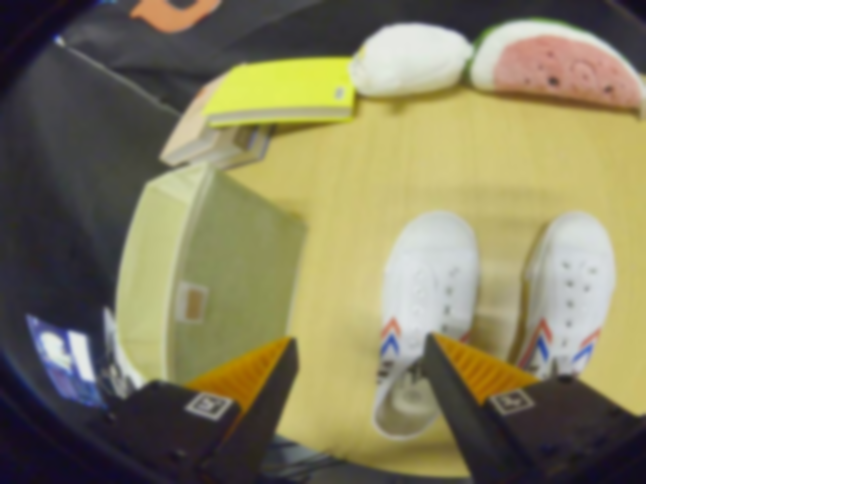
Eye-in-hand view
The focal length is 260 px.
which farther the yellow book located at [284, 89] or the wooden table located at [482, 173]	the yellow book
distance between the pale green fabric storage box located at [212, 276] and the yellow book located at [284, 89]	0.350m
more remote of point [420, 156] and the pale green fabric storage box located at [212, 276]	point [420, 156]
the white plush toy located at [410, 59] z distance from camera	0.235m
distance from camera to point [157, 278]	0.342m
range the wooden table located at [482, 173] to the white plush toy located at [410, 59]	0.192m
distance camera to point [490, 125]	0.251m
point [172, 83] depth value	0.570m
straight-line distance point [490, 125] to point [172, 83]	0.899m
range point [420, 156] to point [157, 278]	0.427m
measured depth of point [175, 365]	0.187m
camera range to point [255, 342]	0.282m
